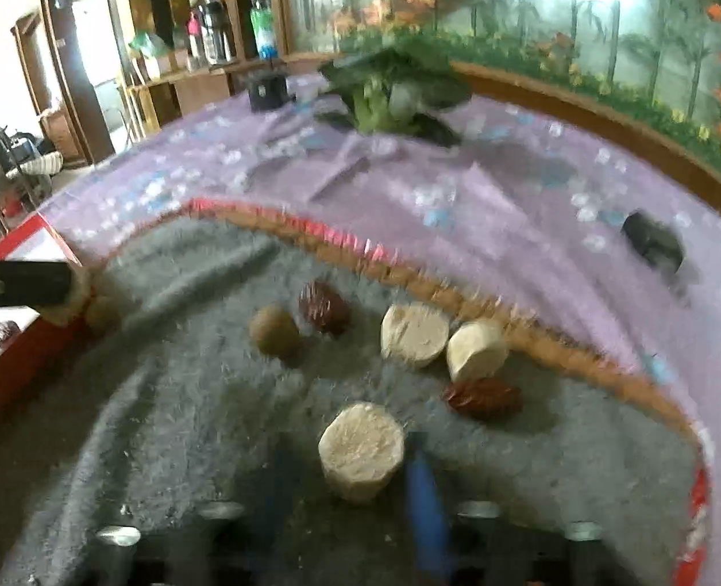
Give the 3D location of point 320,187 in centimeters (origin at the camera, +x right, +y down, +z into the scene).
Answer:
(-2.9, -8.1, 26.3)

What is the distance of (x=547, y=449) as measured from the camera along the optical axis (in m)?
0.118

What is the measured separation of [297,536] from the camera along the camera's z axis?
3.92 inches

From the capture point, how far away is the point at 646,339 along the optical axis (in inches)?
6.43

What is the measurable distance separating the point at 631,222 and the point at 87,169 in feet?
13.284

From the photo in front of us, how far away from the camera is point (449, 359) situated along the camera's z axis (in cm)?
14.0

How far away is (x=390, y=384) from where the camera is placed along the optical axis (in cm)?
14.3

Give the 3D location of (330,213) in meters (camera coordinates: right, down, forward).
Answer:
(-0.019, -0.053, 0.231)

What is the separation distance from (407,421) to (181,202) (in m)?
0.260

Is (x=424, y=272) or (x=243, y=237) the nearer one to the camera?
(x=424, y=272)

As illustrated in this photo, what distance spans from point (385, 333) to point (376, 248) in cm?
6.4

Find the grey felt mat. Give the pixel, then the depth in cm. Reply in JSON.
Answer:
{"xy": [167, 433], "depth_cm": 12.6}

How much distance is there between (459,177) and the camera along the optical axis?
27.6cm

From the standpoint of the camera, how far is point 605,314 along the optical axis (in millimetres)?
166

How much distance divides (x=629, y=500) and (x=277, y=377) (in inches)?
6.35

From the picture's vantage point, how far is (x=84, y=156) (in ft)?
8.792

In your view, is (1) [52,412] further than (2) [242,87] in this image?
No

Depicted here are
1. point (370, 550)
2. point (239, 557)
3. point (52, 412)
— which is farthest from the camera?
point (52, 412)
